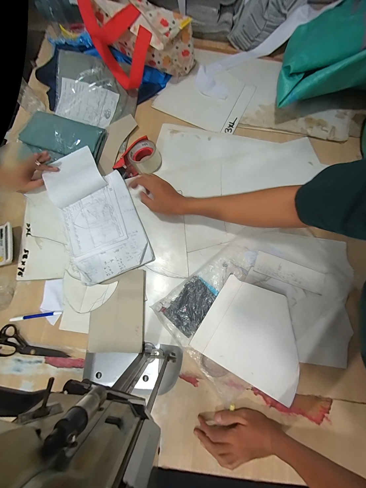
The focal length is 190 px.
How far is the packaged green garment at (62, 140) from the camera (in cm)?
62.9
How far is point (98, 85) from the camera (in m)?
0.65
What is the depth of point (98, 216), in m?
0.55
